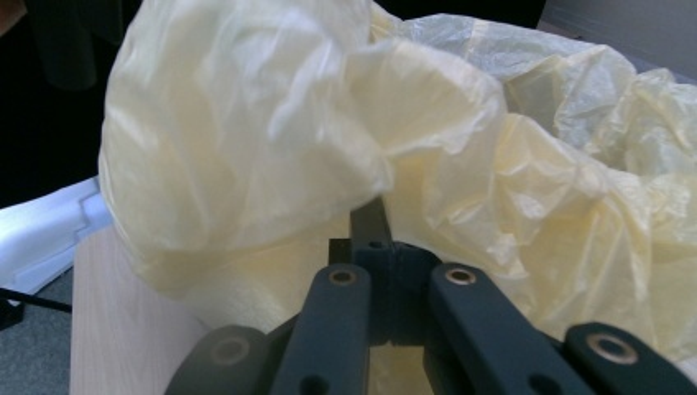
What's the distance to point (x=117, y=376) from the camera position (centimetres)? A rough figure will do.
37

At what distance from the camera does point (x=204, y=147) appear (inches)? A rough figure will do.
5

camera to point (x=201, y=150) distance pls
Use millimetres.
125

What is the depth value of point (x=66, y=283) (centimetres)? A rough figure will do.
128

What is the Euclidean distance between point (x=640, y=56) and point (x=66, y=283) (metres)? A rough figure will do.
2.21

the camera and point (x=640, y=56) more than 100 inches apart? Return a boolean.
false

